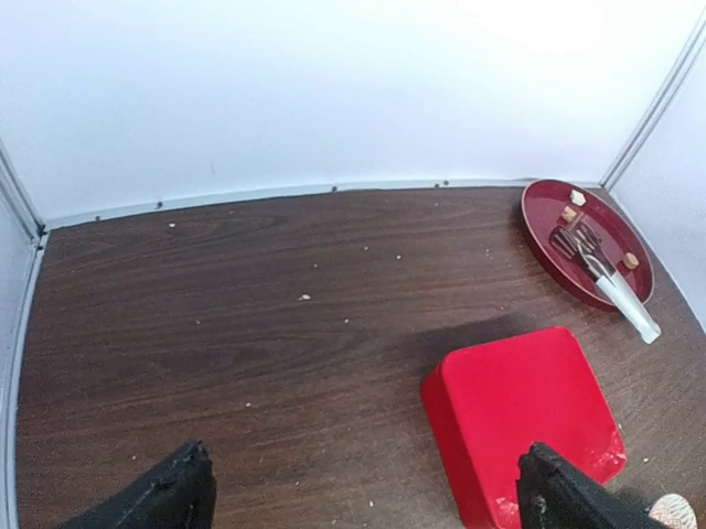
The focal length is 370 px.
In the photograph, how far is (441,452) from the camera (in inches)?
13.19

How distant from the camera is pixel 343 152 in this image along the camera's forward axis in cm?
53.8

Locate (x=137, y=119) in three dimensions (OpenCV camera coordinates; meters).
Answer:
(-0.285, -0.197, 0.383)

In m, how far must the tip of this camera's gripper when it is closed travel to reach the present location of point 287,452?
0.26

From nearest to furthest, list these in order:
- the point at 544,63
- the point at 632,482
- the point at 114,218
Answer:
the point at 632,482, the point at 114,218, the point at 544,63

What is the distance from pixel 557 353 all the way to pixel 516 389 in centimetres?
7.6

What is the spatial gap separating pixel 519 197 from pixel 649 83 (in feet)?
1.38

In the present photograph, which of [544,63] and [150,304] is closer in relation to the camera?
[150,304]

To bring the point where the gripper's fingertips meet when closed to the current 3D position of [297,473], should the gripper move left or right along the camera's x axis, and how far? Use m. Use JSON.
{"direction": "left", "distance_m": 0.062}

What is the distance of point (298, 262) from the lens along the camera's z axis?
456 mm

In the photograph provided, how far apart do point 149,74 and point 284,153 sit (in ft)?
0.73

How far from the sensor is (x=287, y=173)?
537mm

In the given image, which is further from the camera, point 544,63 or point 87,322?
point 544,63

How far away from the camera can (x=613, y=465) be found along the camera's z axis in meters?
0.29

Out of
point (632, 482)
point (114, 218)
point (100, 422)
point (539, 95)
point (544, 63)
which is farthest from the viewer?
point (539, 95)

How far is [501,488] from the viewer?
268mm

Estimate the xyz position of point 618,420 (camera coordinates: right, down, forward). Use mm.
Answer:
(341, 193, 390)

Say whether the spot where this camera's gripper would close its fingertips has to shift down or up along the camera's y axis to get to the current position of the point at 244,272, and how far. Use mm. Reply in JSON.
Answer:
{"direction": "up", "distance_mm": 56}

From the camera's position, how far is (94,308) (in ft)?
1.19

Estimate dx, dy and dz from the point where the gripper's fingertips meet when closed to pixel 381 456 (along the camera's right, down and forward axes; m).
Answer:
(0.017, 0.123, 0.239)

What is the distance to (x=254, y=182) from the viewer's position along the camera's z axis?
0.53 metres

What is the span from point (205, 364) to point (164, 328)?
66 millimetres

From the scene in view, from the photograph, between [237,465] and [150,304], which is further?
[150,304]

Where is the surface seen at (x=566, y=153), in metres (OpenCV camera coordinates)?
(0.428, -0.256, 0.674)

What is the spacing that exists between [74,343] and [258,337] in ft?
0.73

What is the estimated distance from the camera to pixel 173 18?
0.30 metres

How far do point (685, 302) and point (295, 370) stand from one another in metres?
0.77
